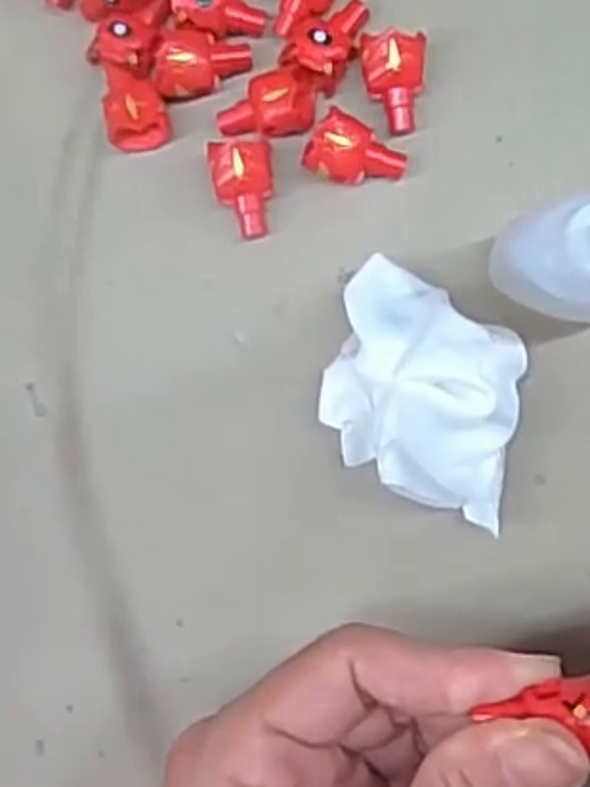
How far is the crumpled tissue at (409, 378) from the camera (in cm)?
26.4
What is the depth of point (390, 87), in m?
0.275
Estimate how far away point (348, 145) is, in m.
0.273
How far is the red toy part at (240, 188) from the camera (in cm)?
28.4
